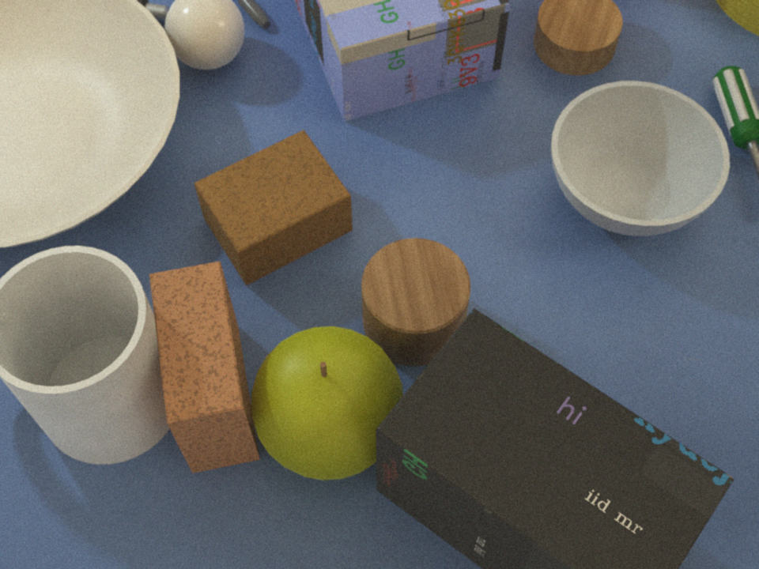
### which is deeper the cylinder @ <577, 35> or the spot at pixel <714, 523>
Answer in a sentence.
That's the cylinder @ <577, 35>.

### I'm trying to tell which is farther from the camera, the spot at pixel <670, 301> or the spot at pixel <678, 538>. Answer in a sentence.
The spot at pixel <670, 301> is the more distant one.

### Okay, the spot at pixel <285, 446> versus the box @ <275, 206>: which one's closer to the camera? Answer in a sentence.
It's the spot at pixel <285, 446>.

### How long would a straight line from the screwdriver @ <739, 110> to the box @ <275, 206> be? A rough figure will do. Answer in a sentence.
It comes to 25 cm.

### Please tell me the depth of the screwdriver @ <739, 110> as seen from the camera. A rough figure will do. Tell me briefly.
Depth: 55 cm.

